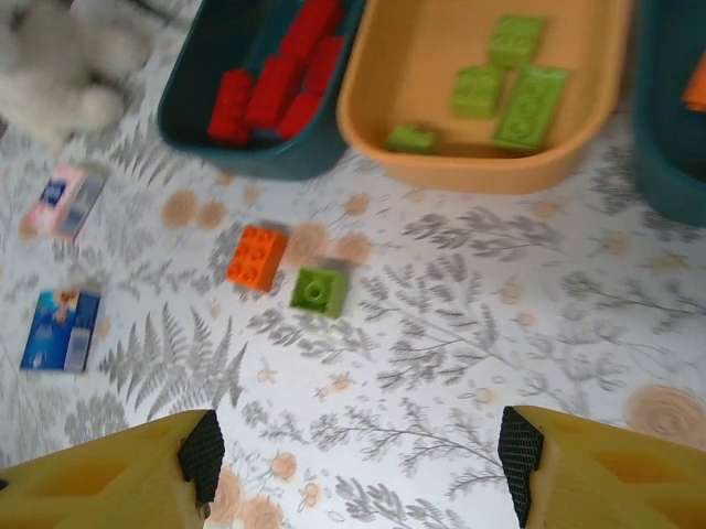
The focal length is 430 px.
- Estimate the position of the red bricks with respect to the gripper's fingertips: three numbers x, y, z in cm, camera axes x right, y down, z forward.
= (-7.6, -19.7, 28.8)
